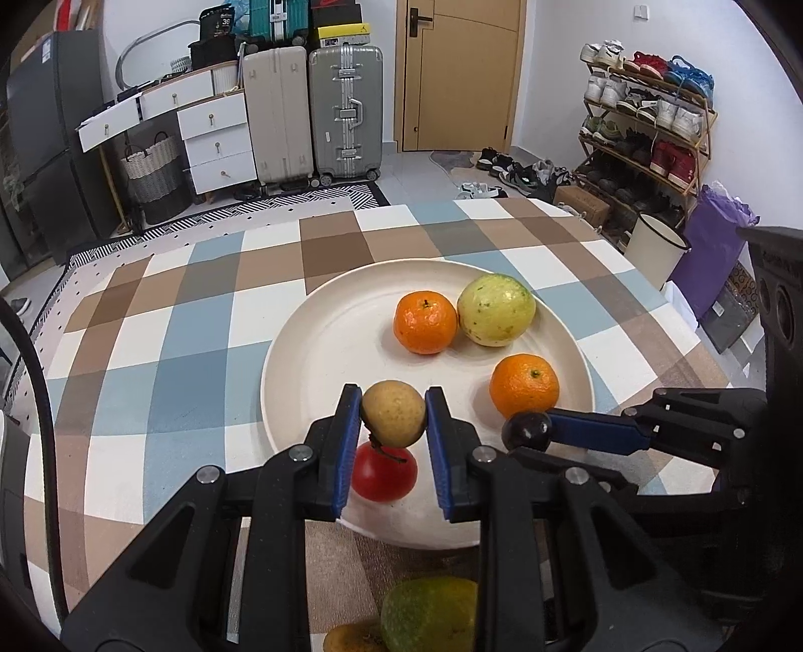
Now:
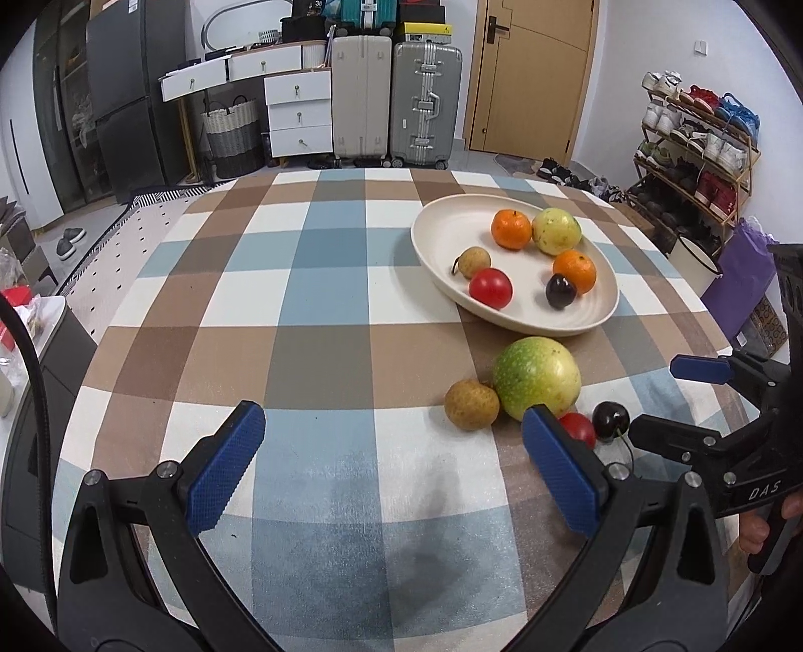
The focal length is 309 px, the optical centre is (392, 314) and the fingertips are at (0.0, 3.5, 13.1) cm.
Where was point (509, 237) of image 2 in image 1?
[421, 341]
